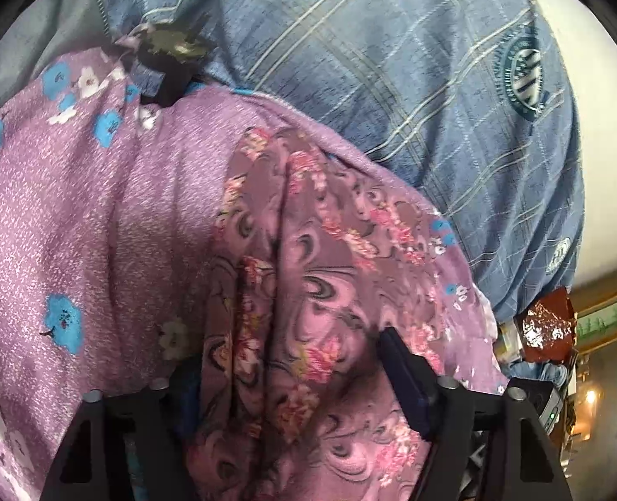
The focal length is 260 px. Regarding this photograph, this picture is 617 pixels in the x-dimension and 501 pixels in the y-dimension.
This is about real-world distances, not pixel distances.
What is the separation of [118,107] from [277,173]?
12.3 centimetres

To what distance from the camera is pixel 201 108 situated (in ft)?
0.585

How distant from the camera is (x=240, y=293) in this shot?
0.405ft

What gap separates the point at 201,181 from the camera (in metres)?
0.143

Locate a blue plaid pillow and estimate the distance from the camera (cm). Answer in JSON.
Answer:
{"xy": [385, 85], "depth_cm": 20.5}

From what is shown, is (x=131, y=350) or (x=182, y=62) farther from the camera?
(x=182, y=62)

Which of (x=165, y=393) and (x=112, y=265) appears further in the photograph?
(x=112, y=265)

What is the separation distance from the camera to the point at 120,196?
0.105 m

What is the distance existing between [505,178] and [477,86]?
15.1cm

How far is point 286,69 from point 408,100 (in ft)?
0.404

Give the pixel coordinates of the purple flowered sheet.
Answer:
(74, 231)

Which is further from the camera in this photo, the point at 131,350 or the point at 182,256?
the point at 182,256

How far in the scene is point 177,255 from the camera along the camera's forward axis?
119mm

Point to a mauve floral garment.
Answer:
[323,251]

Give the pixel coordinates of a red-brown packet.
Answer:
(546,330)

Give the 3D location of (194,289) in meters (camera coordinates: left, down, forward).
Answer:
(0.057, 0.019, 0.120)

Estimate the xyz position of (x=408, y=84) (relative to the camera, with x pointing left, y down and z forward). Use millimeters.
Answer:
(-100, -166, 205)

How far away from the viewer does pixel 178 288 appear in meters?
0.115

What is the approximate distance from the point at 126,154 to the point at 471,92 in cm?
32.3

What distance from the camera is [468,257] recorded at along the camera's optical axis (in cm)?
38.5

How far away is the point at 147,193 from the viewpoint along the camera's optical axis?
0.117 metres
